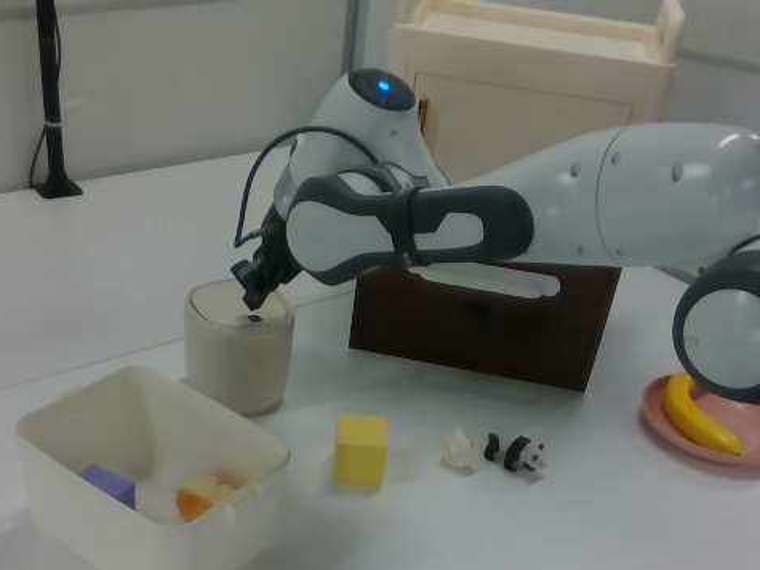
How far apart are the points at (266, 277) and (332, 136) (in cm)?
24.2
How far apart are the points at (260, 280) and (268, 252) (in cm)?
7.8
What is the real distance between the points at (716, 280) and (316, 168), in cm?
44.9
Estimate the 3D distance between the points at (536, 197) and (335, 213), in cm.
18.6
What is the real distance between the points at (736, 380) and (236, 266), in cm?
60.2
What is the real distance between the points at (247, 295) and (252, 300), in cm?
0.9
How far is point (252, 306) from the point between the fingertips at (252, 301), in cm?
1.1
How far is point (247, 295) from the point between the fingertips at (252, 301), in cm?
2.3
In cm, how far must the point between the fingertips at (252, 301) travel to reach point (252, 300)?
2.4
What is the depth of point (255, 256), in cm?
110.1
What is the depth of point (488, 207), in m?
0.77
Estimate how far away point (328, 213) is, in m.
0.87
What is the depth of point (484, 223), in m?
0.78
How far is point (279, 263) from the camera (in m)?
1.11
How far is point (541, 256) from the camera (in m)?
0.79
